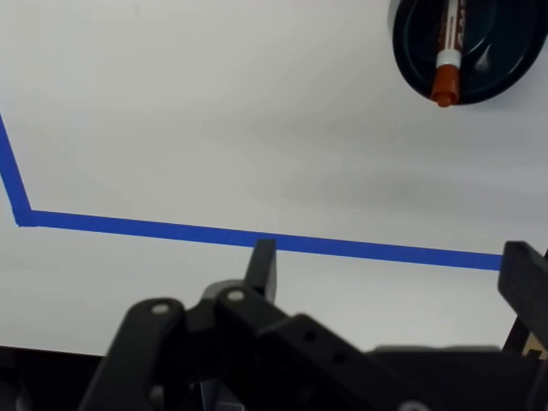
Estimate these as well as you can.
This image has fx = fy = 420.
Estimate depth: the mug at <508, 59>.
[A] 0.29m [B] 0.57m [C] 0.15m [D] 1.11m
A
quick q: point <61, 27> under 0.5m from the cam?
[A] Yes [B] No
A
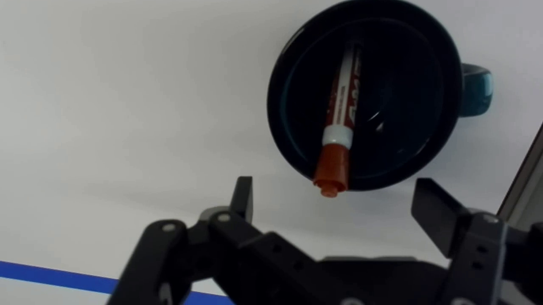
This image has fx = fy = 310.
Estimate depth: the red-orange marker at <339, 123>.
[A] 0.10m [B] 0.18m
B
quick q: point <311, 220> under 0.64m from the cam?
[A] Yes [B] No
A
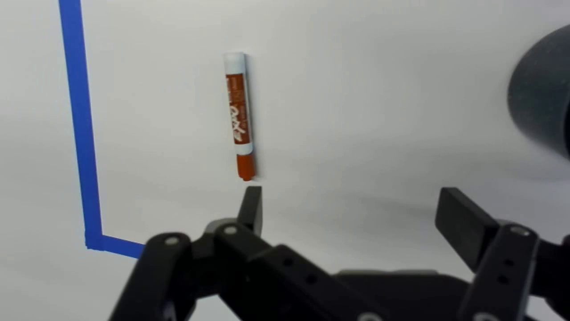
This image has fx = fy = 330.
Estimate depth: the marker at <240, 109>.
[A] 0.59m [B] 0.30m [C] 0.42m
B
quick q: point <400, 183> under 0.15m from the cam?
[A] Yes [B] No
B
